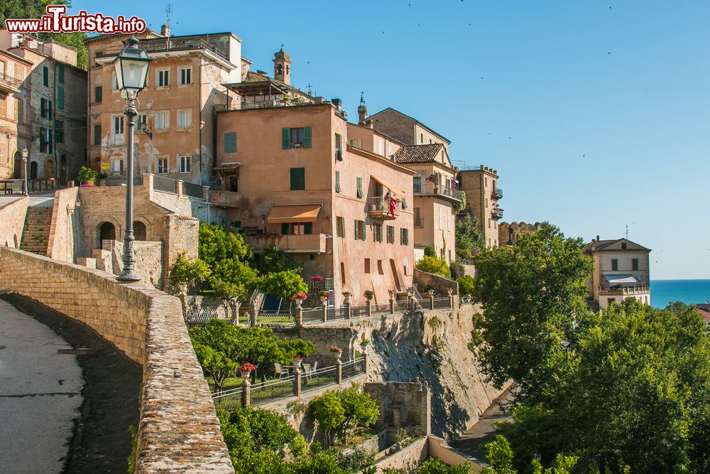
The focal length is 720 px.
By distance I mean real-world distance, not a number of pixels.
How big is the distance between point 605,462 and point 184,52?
29.9m

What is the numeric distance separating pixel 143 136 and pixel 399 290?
61.2 feet

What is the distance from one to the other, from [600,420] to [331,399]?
9.79 metres

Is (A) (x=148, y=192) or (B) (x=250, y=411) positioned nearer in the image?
(B) (x=250, y=411)

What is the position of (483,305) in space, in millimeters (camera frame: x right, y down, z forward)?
(6976, 3710, 39125)

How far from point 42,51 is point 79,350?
43.2 metres

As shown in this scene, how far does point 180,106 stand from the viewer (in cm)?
4038

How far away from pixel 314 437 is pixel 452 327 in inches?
792

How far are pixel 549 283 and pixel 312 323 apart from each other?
12.9 meters

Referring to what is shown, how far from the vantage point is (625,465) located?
2589 cm

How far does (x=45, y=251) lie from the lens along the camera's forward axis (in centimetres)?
3150

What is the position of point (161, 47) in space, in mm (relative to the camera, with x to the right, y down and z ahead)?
(-11373, -11143, 42250)

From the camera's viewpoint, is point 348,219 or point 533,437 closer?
point 533,437

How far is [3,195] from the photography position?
118ft

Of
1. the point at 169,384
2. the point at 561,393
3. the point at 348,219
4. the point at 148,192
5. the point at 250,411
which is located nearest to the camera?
the point at 169,384

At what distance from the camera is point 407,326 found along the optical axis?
37156mm

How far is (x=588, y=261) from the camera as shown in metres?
36.8

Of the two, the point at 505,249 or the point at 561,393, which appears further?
the point at 505,249

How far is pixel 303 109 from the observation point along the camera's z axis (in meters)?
40.0

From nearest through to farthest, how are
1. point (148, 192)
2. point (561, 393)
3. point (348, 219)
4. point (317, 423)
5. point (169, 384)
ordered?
point (169, 384) < point (317, 423) < point (561, 393) < point (148, 192) < point (348, 219)

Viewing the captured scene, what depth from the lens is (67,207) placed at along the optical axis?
3369 cm

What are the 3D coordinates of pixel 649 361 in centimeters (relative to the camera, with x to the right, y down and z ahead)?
(1104, 466, 2697)

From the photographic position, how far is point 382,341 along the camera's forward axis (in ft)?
112
